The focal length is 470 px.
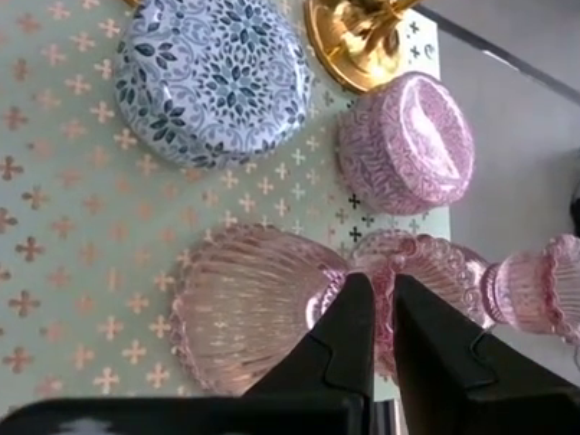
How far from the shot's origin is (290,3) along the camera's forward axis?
224 mm

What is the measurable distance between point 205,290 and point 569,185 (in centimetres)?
267.7

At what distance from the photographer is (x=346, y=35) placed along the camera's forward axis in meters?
0.225

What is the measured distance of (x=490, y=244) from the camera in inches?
73.64

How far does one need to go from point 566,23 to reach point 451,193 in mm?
3251

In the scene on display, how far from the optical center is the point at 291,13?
0.223 metres

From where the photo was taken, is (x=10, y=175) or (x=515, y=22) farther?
(x=515, y=22)

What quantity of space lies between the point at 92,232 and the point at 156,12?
71 mm

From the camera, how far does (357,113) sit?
20.6 centimetres

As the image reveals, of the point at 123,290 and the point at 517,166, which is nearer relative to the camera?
the point at 123,290

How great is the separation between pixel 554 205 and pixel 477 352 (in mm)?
2532

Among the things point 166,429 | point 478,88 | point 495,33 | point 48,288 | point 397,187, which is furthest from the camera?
point 495,33

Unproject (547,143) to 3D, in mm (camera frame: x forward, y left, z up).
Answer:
(2316, -1348, 390)

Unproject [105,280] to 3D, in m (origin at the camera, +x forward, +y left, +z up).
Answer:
(0.160, 0.059, -0.020)

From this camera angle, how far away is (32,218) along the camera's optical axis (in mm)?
152

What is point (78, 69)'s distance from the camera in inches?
6.58

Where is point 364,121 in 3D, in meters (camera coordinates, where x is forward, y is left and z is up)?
(0.199, -0.032, 0.041)

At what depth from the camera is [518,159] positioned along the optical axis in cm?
213.1

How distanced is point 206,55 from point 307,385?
0.385ft

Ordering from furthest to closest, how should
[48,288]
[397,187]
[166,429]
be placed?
1. [397,187]
2. [48,288]
3. [166,429]

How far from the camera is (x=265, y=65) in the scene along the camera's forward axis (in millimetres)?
161

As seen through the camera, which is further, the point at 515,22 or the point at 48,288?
the point at 515,22

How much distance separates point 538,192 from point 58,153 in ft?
7.874
